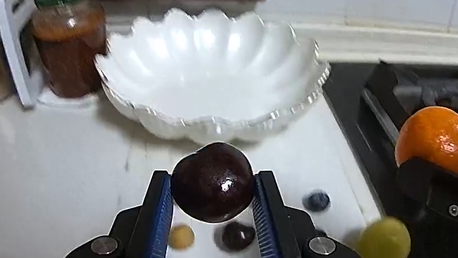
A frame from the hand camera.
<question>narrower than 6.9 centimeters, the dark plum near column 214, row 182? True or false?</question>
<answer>True.</answer>
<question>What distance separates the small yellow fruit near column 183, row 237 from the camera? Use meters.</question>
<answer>Maybe 0.269 meters.</answer>
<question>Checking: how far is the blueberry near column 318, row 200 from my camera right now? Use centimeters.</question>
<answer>Maybe 30.6 centimeters.</answer>
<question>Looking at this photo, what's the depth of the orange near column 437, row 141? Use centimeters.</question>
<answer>13.3 centimeters or so.</answer>
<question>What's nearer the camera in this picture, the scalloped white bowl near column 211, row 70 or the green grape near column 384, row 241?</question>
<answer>The green grape is closer.</answer>
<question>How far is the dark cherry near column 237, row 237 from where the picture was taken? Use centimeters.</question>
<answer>That's 26.7 centimeters.</answer>
